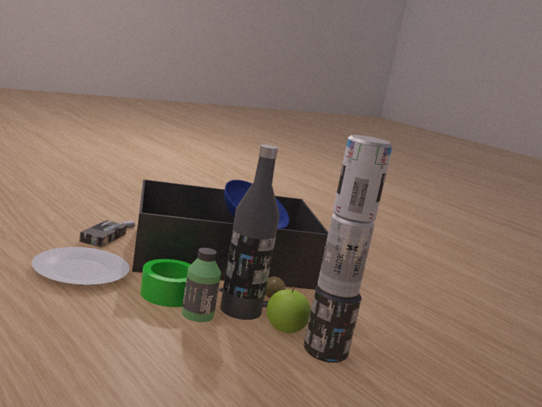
Input: Report the point-to-point distance between the ball at [274, 286] and the can at [331, 326].
Output: About 0.214 m.
Input: What's the range from the camera to the ball at [274, 286]?
Output: About 1.132 m.
Input: Let me know the depth of the can at [331, 326].
Output: About 0.939 m.
Input: checking depth order, the bottle at [202, 287] or the point at [506, 299] nearer the camera?
Output: The bottle at [202, 287].
Input: Report the depth value at the point at [213, 195].
Output: About 1.408 m.
Input: Depth difference? the point at [501, 261] vs. the point at [334, 228].
Output: About 0.749 m.
